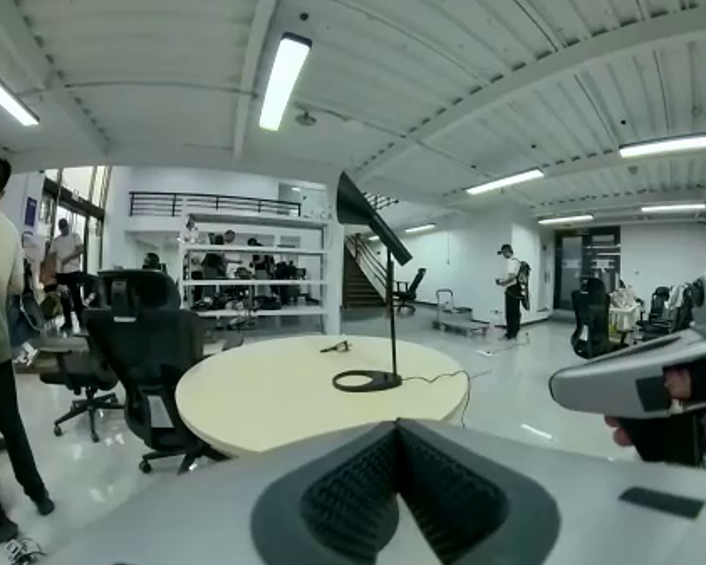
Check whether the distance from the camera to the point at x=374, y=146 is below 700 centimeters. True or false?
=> true
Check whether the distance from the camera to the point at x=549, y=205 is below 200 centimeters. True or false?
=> false
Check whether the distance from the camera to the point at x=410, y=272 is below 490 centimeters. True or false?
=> false
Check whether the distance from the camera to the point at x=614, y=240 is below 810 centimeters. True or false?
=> true
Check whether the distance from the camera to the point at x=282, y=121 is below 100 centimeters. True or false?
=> false
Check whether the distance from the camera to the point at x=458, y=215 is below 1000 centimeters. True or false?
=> true
